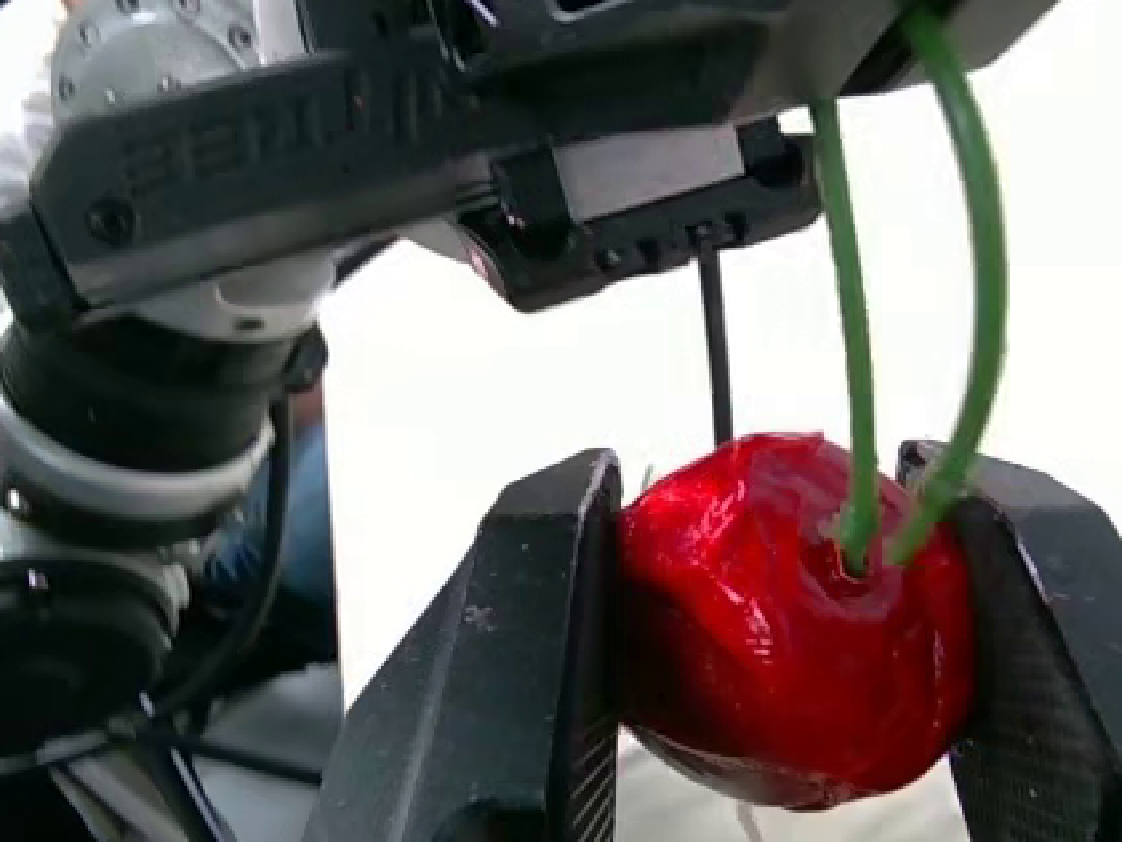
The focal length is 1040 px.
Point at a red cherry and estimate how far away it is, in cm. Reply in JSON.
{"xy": [803, 686], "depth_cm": 7.1}
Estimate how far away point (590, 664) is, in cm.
6.8
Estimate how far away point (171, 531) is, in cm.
24.9
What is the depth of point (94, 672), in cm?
25.3
